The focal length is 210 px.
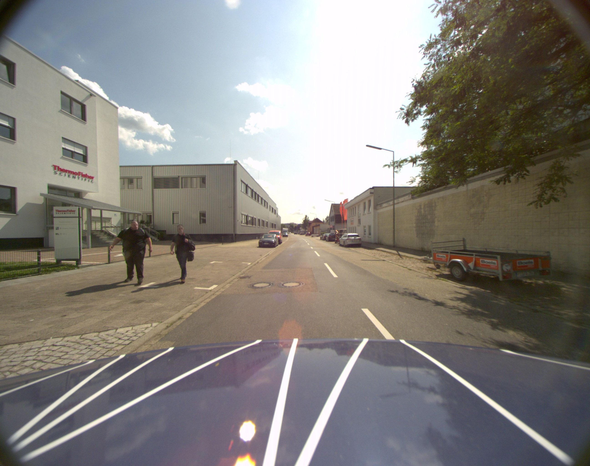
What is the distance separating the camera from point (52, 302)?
4886 millimetres

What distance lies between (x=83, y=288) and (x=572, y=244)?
14.7 m

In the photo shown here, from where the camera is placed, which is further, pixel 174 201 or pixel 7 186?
pixel 174 201

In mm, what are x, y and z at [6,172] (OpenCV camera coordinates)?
(-18121, -3907, 12957)

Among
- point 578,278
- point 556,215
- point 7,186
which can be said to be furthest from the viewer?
point 7,186

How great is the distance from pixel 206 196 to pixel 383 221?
880 inches

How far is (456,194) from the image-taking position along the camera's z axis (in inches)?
439

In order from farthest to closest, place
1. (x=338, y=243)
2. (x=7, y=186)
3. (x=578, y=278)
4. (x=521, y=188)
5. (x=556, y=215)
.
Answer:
1. (x=338, y=243)
2. (x=7, y=186)
3. (x=521, y=188)
4. (x=556, y=215)
5. (x=578, y=278)

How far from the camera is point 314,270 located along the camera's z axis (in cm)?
907

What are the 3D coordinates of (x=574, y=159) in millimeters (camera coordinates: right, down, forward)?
(7565, -2067, 5638)

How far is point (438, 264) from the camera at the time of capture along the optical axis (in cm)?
767

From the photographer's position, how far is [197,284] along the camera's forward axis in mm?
6779

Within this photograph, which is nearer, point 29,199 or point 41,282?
point 41,282

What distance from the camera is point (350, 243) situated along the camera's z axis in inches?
836

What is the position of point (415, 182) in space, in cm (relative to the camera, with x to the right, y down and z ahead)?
(807, -357, 1404)

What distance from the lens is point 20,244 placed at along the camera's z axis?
13629mm

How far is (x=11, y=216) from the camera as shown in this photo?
43.3ft

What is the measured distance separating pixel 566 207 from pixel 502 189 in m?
2.28

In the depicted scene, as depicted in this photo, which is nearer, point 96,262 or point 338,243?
point 96,262

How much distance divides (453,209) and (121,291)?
1491 centimetres

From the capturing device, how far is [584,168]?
6080 mm

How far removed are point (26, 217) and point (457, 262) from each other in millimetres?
24544

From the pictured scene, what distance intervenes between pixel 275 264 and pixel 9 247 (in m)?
17.2
